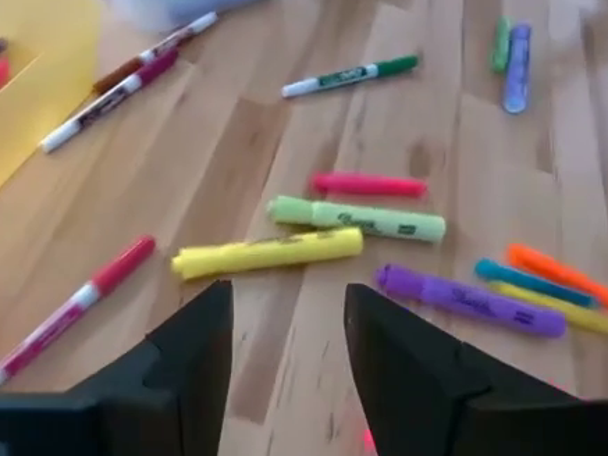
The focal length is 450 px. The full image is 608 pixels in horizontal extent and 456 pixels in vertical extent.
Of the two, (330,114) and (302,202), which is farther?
(330,114)

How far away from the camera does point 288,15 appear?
1.392 ft

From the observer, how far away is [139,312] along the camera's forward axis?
254 millimetres

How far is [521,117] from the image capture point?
42.0cm

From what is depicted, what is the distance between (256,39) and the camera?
1.304 ft

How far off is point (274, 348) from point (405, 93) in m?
0.256

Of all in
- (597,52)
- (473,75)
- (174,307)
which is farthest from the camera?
(597,52)

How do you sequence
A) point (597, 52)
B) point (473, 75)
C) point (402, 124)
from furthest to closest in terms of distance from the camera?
point (597, 52) → point (473, 75) → point (402, 124)

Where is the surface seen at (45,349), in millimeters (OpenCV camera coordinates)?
(-141, 66, 231)

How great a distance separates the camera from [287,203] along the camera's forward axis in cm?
29.9

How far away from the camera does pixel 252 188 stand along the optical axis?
316 mm

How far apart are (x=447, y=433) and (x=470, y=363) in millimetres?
11

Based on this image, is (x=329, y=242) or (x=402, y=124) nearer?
(x=329, y=242)

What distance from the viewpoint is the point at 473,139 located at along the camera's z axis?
392 mm

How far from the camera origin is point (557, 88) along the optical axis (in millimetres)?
453

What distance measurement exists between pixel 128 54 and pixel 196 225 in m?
0.171

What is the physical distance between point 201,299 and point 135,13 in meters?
0.372

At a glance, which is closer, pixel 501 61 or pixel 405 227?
pixel 405 227

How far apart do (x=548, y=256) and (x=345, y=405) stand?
0.194 metres

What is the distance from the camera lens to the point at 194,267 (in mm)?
262

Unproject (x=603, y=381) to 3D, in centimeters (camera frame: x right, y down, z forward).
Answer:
(18.7, 9.7, 30.3)

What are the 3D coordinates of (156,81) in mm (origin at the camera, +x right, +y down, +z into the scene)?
(-117, -116, 347)

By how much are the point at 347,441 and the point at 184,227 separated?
0.524 feet
